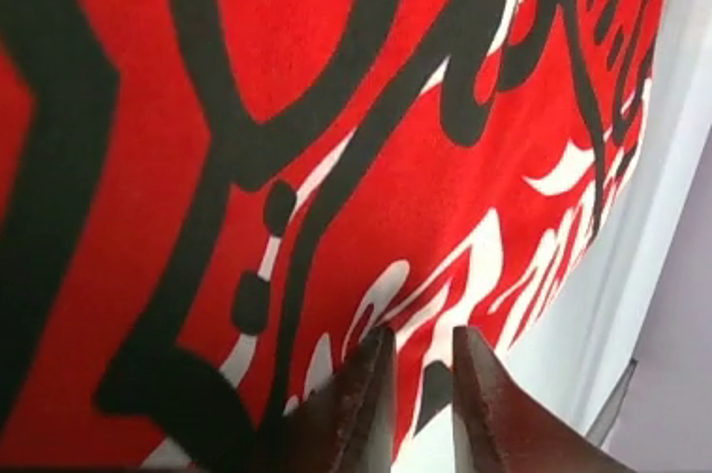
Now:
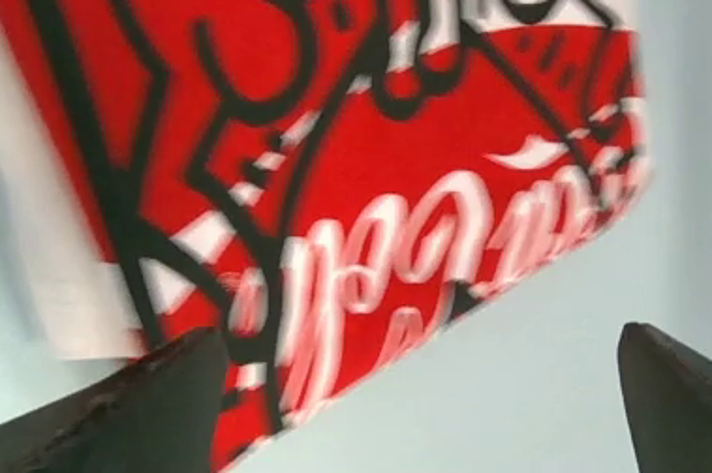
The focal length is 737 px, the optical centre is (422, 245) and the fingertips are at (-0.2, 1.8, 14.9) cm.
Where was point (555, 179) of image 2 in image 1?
[577, 205]
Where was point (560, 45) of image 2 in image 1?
[618, 1]
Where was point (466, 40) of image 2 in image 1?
out of view
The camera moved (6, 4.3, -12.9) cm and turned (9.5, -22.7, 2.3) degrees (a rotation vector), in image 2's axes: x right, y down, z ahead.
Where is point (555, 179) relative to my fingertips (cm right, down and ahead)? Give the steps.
Same point in image 1: (577, 205)
Lens distortion: small
Without the rotation = (577, 205) rotated by (-9.5, 22.7, -2.3) degrees = (933, 319)
Parallax in x = 933 − 555 = 378 px
Pixels from centre = 933 − 422 = 511 px
Depth = (focal length × move right − pixels from centre × move ahead) ÷ parallax = (737 × 6 − 511 × (-12.9)) ÷ 378 = (4422 − (-6591.9)) ÷ 378 = 11013.9 ÷ 378 = 29.1 cm
Right of the camera = (x − centre x) × depth ÷ focal length = (555 − 422) × 29.1 ÷ 737 = 5.3 cm
Down from the camera = (y − centre y) × depth ÷ focal length = (179 − 245) × 29.1 ÷ 737 = -2.6 cm
From the fingertips = (right, down, depth) − fingertips = (5.3, -2.6, 29.1) − (-0.2, 1.8, 14.9) = (5.5, -4.4, 14.2) cm
Between the fingers? no
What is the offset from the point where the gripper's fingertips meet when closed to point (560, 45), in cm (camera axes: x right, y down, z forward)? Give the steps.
Same point in image 1: (618, 1)
Lens distortion: small
Without the rotation = (618, 1) rotated by (-9.5, 22.7, -2.3) degrees = (960, 81)
Parallax in x = 960 − 560 = 400 px
Pixels from centre = 960 − 422 = 538 px
Depth = (focal length × move right − pixels from centre × move ahead) ÷ parallax = (737 × 6 − 538 × (-12.9)) ÷ 400 = (4422 − (-6940.2)) ÷ 400 = 11362.2 ÷ 400 = 28.4 cm
Right of the camera = (x − centre x) × depth ÷ focal length = (560 − 422) × 28.4 ÷ 737 = 5.3 cm
Down from the camera = (y − centre y) × depth ÷ focal length = (45 − 245) × 28.4 ÷ 737 = -7.7 cm
From the fingertips = (right, down, depth) − fingertips = (5.3, -7.7, 28.4) − (-0.2, 1.8, 14.9) = (5.5, -9.5, 13.5) cm
Between the fingers? no
